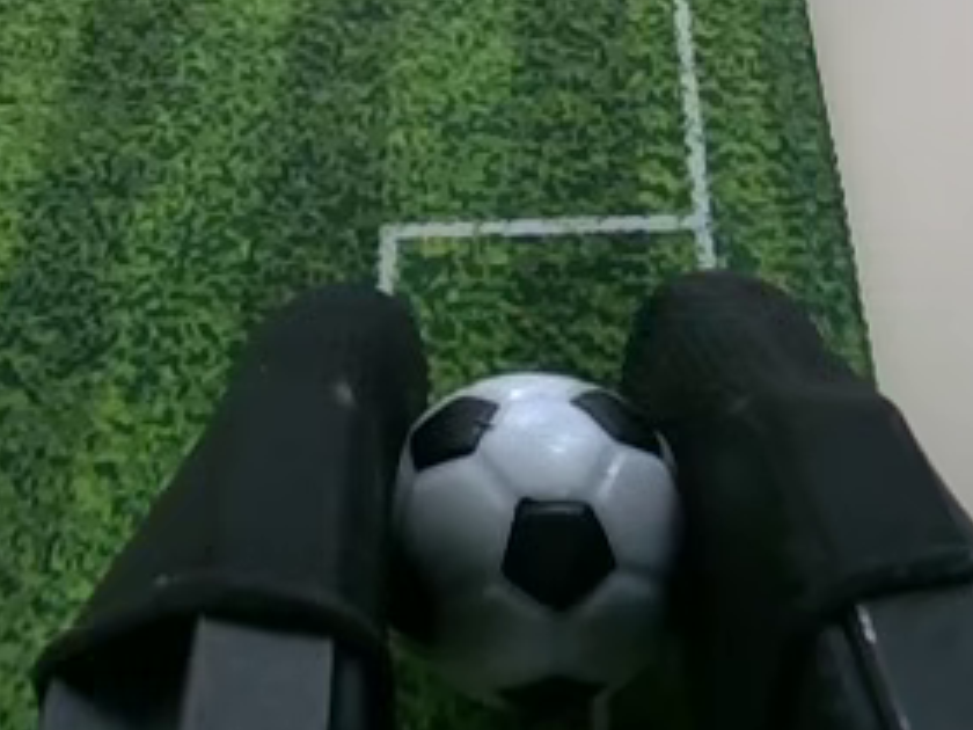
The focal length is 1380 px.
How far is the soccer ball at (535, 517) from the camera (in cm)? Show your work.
True span ≈ 2.0 cm
Edge pixels: (535, 377), (535, 707)
Span in the image = 707 - 377 = 330 px
Depth = focal length · true span / span in the image = 1380 · 2.0 / 330 = 8.4 cm
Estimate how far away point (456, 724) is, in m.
0.095
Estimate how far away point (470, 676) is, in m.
0.083
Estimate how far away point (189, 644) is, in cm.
6.3
